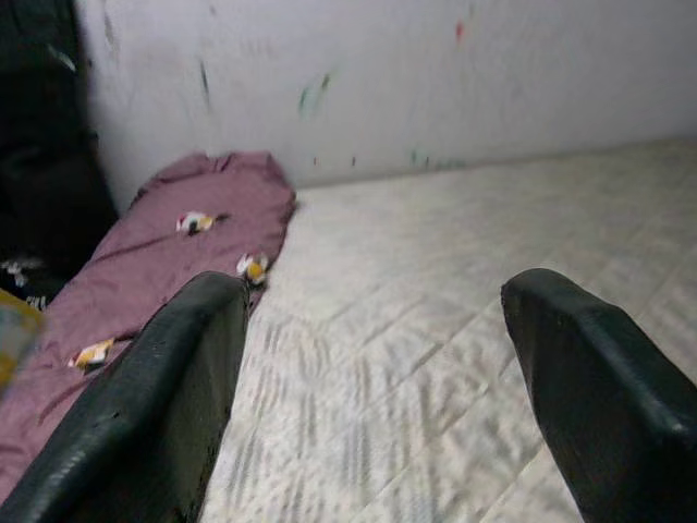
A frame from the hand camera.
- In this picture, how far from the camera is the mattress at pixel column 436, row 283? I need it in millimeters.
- It's roughly 819 mm from the lens.
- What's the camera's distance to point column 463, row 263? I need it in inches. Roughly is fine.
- Estimated at 34 in.
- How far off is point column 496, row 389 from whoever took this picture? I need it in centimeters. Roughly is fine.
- It's roughly 58 cm from the lens.
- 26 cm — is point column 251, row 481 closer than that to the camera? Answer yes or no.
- No.
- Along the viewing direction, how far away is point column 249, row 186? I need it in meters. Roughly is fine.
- Close to 1.22 m.
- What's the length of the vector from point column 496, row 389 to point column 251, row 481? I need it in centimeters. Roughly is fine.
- roughly 33 cm
